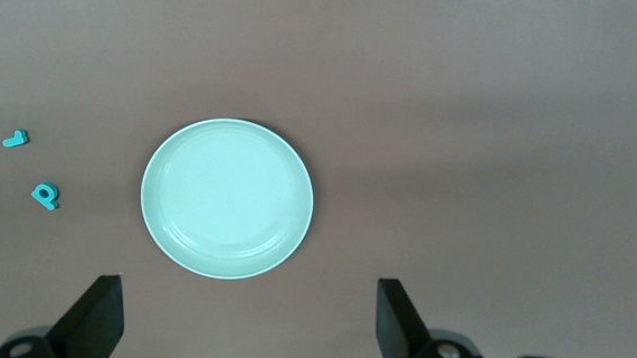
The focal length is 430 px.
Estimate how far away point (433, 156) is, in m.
0.51
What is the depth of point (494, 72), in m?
0.49
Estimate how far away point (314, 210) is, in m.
0.53
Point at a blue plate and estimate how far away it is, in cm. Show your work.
Pixel: (228, 198)
Endpoints: (141, 199), (312, 199)
Apparent size = 312 − 141 = 171 px
True size ≈ 19.8 cm
Distance from the camera = focal length × true size / apparent size = 430 × 19.8 / 171 = 49.8 cm
